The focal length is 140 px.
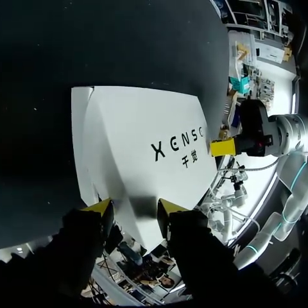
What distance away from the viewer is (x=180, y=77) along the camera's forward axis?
0.768 ft

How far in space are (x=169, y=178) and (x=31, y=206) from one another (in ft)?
0.562

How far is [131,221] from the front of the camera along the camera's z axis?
4.30 inches

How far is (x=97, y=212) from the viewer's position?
0.262 ft

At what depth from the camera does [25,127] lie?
0.081 meters

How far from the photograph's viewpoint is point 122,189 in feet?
0.341

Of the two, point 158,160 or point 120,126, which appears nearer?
point 120,126

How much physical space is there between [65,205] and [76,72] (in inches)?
6.49

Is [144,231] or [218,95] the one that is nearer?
[144,231]

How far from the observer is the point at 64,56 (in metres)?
0.082

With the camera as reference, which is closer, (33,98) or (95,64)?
(33,98)

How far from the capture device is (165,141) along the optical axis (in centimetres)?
15.0

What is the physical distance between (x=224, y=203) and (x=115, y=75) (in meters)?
1.509

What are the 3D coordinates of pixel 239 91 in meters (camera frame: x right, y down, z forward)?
(1.082, -0.737, 1.298)

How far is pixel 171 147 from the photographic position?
15.8cm

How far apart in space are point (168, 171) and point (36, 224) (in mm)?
190

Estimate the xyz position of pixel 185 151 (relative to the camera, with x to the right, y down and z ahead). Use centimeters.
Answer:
(4.3, -0.3, 18.2)
